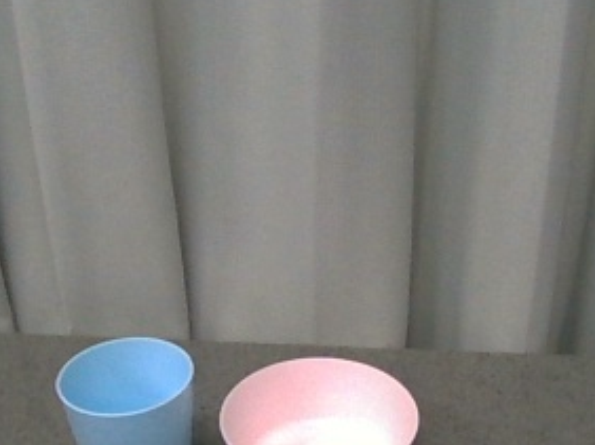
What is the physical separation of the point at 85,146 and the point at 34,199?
0.076 metres

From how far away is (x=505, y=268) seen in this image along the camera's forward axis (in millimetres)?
625

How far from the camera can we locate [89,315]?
0.667 m

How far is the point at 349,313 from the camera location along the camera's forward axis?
0.645 m

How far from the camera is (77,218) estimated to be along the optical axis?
0.620 metres

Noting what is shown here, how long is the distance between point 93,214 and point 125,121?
0.077 meters

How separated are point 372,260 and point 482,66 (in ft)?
0.518

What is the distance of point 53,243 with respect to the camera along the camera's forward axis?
2.075 feet

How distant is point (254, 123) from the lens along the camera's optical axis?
58.9cm

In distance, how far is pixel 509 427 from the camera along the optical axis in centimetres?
55.8

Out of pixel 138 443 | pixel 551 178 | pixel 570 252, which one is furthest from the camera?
pixel 570 252

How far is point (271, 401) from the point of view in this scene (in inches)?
21.32

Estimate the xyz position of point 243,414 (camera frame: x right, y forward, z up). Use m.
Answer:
(-0.034, 0.525, -0.122)

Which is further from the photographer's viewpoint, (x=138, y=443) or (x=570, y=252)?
(x=570, y=252)

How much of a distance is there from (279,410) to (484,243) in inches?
7.90

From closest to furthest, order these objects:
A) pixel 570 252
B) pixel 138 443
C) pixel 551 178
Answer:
pixel 138 443, pixel 551 178, pixel 570 252

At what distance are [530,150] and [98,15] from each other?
0.299 metres

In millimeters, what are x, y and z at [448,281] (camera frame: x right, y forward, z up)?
(118, 653, -47)

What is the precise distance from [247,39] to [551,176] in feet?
0.747

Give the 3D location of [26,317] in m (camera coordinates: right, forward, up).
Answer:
(-0.221, 0.688, -0.079)

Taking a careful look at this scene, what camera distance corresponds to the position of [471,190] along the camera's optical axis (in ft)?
2.012
